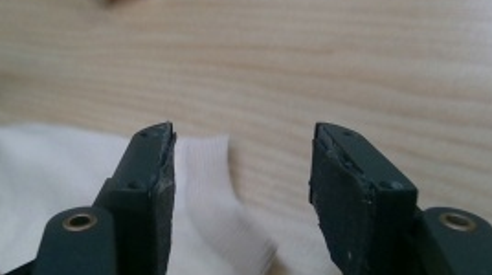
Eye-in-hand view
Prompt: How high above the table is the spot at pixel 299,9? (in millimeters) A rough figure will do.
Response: 0 millimeters

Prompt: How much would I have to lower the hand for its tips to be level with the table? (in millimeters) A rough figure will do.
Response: 40 millimeters

